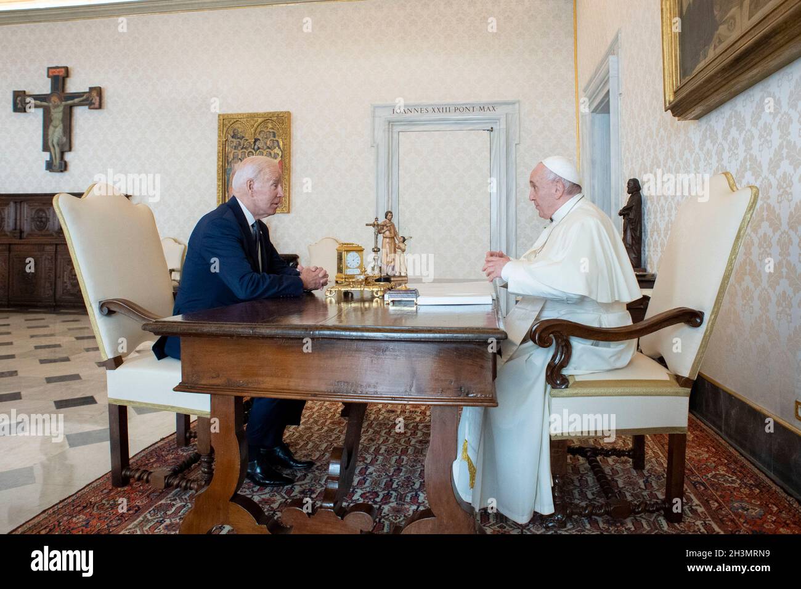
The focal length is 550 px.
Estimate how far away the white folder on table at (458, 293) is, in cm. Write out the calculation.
Opposite edges: (418, 294), (494, 292)
Real size ≈ 29.4 cm
Apparent size = √((494 − 418)² + (294 − 292)²) = 76 px
Depth = focal length × real size / apparent size = 550 × 29.4 / 76 = 212.8 cm
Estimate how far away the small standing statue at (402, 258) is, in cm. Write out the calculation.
Opposite edges: (402, 235), (400, 276)
Real size ≈ 21.6 cm
Apparent size = √((402 − 400)² + (276 − 235)²) = 41 px
Depth = focal length × real size / apparent size = 550 × 21.6 / 41 = 289.8 cm
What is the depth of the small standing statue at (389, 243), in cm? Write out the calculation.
Opposite edges: (386, 211), (391, 275)
Real size ≈ 33.2 cm
Apparent size = √((391 − 386)² + (275 − 211)²) = 64 px
Depth = focal length × real size / apparent size = 550 × 33.2 / 64 = 285.3 cm
